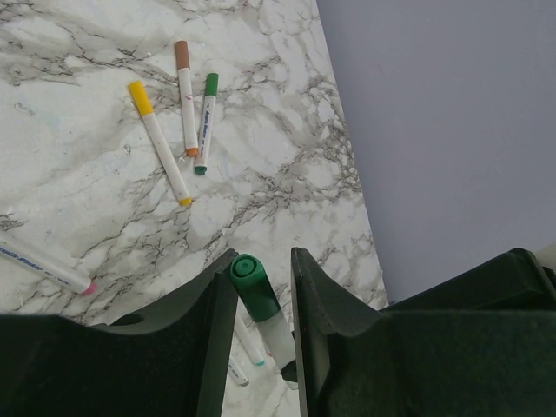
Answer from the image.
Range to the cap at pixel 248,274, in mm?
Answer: 124 mm
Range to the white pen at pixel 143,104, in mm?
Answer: 313 mm
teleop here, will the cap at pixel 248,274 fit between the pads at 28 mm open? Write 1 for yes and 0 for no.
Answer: 1
